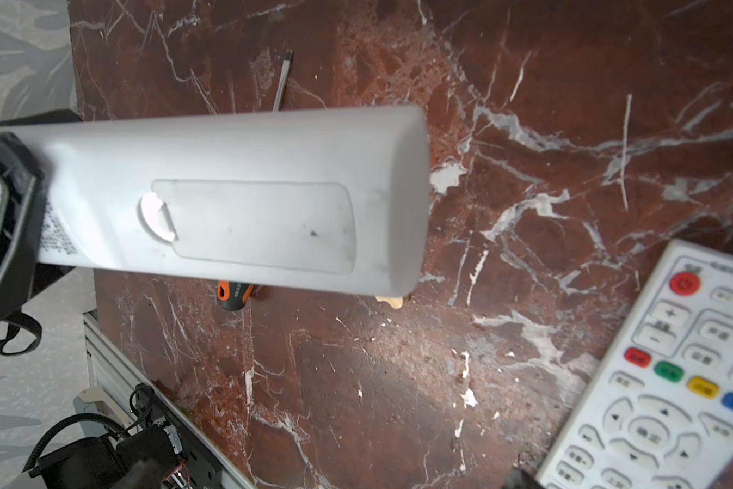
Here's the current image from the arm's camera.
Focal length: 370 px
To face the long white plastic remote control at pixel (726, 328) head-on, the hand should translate 150 mm to the right and 10 mm up.
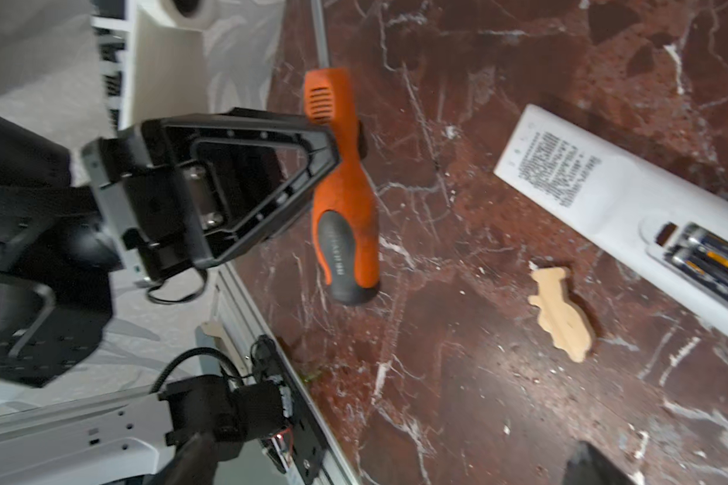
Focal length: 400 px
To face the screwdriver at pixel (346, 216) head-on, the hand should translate 15 mm to the left and 15 mm up.
